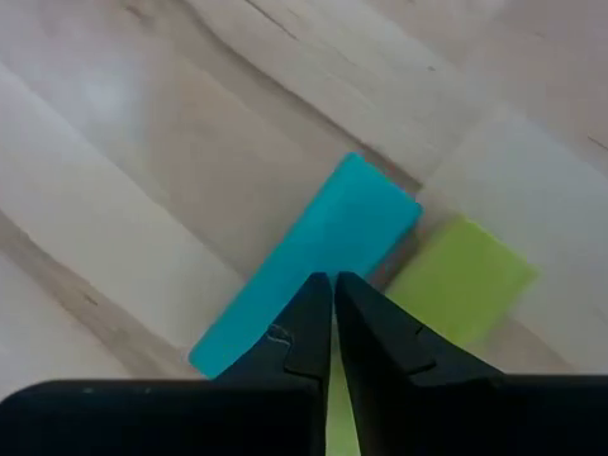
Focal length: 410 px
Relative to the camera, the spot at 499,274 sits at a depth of 10cm.
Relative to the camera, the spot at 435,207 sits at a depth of 12cm.
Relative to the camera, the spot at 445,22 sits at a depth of 11cm.
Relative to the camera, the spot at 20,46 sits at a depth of 14cm.
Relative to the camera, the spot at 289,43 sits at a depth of 12cm.
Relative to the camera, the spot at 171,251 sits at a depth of 14cm.
